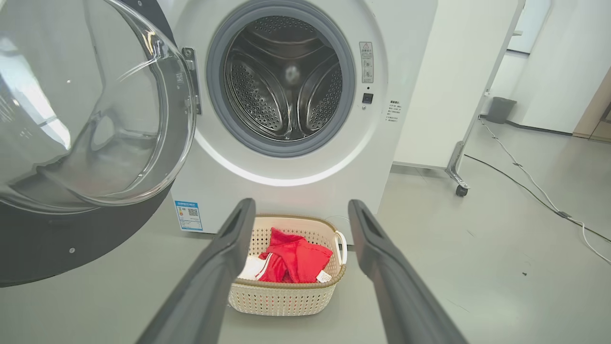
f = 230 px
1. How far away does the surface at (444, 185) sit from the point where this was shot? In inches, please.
48.8 inches
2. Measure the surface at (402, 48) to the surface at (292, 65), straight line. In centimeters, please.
25.4 centimeters
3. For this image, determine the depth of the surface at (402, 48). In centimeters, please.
46.6 centimeters
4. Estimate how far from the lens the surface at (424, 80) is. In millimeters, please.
1083 millimeters
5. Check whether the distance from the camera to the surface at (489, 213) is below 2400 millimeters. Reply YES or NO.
YES
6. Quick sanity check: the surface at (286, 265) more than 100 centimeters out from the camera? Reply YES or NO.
NO
